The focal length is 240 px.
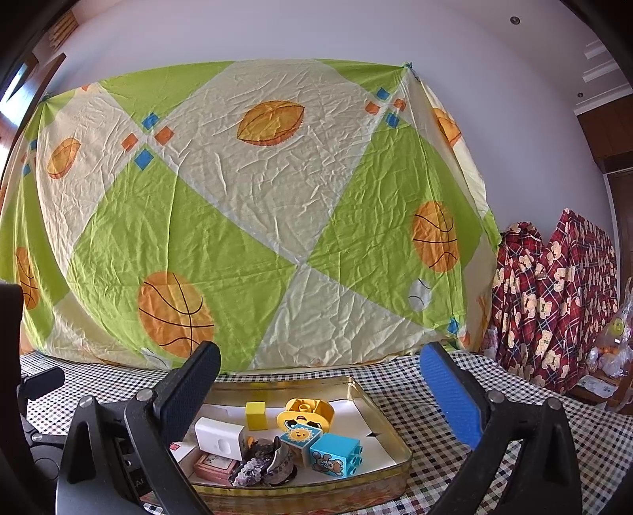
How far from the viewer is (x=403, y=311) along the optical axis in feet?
1.557

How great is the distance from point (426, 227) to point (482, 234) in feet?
0.782

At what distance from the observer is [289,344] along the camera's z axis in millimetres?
427

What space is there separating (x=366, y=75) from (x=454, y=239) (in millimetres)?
487

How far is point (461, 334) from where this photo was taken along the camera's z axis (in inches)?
19.14

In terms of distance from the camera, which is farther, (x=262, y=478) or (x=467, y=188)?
(x=467, y=188)

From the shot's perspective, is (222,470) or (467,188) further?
(467,188)

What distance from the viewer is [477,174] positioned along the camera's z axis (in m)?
0.484

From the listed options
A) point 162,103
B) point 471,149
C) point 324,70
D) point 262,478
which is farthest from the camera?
point 471,149

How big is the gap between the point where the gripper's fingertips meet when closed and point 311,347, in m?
0.324

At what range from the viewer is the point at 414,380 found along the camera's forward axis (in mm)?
367

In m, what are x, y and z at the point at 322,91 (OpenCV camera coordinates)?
(0.008, -0.423, 0.453)

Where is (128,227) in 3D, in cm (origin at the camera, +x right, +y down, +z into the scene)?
(-36.2, -8.5, 35.1)

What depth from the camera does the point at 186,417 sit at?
0.068m

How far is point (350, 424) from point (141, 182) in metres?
0.541

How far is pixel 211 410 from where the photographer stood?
11.11 inches

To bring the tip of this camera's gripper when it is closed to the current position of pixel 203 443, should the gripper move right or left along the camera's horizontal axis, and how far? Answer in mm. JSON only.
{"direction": "left", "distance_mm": 112}

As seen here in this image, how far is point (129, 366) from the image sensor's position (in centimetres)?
38.4

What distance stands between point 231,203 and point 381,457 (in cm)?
43.8

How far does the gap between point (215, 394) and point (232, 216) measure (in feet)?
0.968

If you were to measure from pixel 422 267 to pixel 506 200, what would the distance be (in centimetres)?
43.9

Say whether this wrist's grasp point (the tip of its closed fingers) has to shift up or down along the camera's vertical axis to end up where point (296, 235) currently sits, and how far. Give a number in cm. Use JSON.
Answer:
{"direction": "up", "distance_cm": 10.4}

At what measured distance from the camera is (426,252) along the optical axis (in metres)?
0.489

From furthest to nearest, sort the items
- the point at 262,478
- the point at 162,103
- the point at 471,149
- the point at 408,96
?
1. the point at 471,149
2. the point at 408,96
3. the point at 162,103
4. the point at 262,478

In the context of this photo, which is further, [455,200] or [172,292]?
[455,200]

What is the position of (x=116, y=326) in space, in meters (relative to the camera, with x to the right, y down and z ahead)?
(-0.403, 0.106, 0.352)

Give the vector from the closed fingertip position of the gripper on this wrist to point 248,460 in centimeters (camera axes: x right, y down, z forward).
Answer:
(-6.5, 13.4, 3.6)
